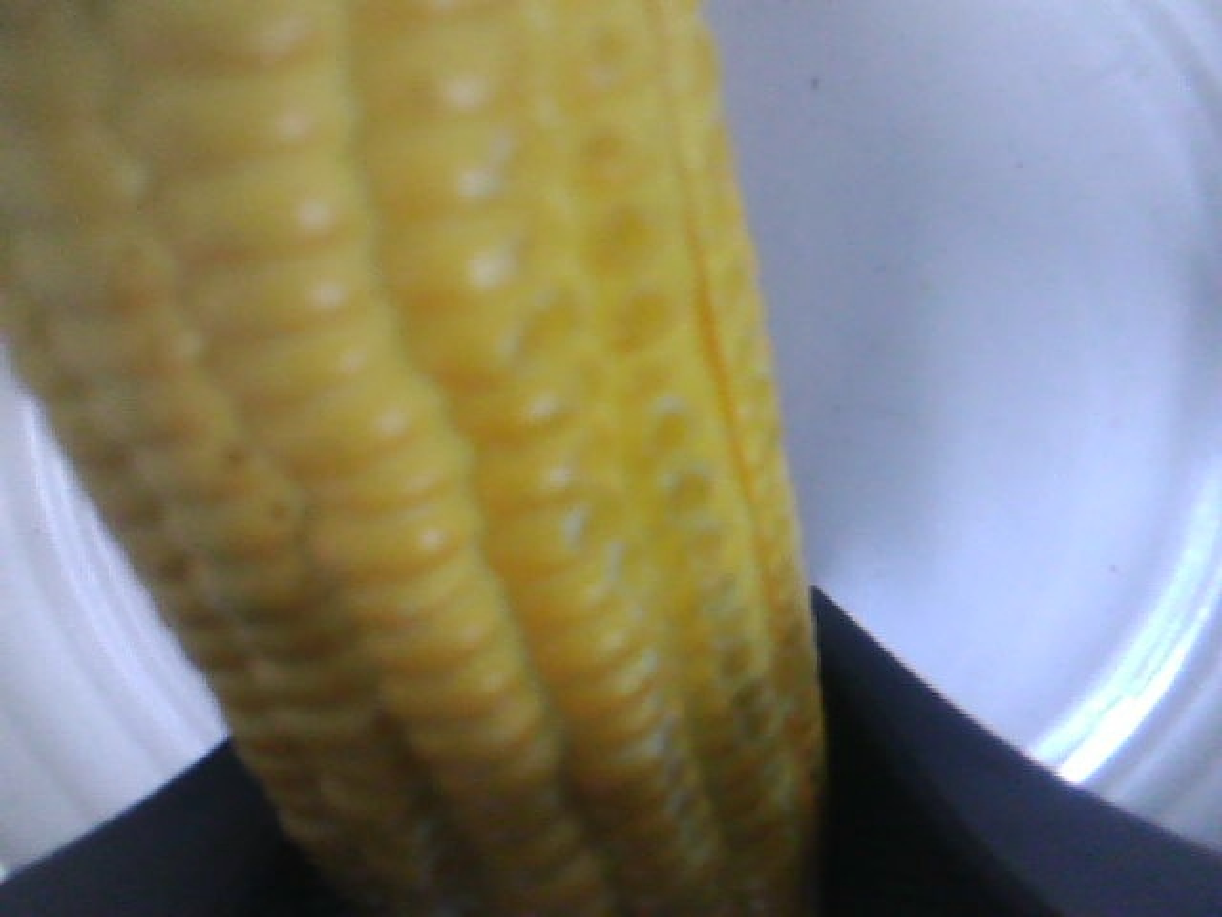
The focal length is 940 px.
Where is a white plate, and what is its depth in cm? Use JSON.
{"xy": [993, 342], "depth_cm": 11.5}
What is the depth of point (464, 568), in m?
0.058
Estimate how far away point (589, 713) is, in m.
0.064
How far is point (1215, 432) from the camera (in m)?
0.112
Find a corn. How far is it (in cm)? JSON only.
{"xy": [476, 478], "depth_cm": 5.7}
